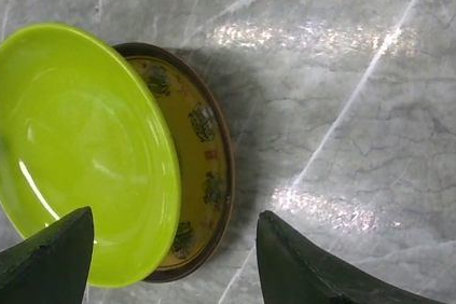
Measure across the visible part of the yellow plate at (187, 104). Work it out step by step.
Physical span: about 12.7 cm
Edge pixels: (168, 52), (196, 268)
Apparent span = sqrt((196 - 168)^2 + (268 - 52)^2) = 218 px
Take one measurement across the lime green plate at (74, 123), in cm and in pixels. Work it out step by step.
Physical span: about 14.6 cm
Edge pixels: (26, 27), (133, 283)
Apparent span = sqrt((133 - 26)^2 + (283 - 27)^2) = 277 px
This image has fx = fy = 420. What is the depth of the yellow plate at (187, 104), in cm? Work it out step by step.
Distance = focal length * physical span / apparent span = 420 * 12.7 / 218 = 24.5 cm
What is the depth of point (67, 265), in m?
0.119
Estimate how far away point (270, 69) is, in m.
0.220
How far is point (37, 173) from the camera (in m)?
0.275
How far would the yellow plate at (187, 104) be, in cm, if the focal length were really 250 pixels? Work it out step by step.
Distance = focal length * physical span / apparent span = 250 * 12.7 / 218 = 14.6 cm
